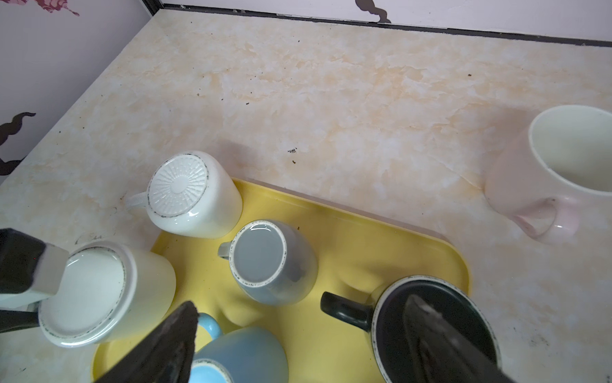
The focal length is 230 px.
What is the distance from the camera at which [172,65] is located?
488mm

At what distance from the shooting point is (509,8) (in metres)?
0.380

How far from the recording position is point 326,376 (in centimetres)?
24.4

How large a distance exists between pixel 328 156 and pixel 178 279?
0.849 feet

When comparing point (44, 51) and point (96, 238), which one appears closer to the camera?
point (96, 238)

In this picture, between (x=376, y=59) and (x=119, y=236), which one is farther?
(x=376, y=59)

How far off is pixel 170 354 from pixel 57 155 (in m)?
0.579

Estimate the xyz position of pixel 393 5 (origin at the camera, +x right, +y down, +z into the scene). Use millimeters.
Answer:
(168, -333, 432)

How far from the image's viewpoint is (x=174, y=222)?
241mm

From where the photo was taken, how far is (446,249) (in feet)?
0.865

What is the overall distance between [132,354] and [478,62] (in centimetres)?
50.1

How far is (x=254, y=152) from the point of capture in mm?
366

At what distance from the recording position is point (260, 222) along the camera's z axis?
207 millimetres

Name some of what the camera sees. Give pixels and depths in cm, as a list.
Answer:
- upside-down black mug [390,318]: 17.1 cm
- pink mug [534,183]: 20.7 cm

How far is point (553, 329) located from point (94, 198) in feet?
2.052

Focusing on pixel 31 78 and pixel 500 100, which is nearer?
pixel 500 100

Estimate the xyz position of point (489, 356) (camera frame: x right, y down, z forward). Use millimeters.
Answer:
(118, 99, 155)

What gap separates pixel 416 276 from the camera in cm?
17.9
